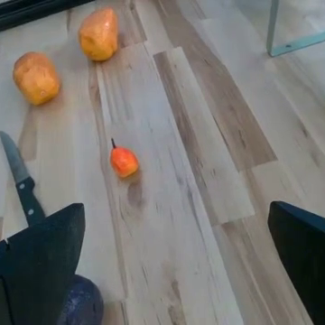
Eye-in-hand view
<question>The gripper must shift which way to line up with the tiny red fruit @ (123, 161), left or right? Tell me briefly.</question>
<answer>Relative to the gripper, the tiny red fruit @ (123, 161) is on the left.</answer>
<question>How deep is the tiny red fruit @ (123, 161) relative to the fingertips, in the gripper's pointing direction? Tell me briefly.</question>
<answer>The axial distance from the jaws to the tiny red fruit @ (123, 161) is 19.5 centimeters.</answer>
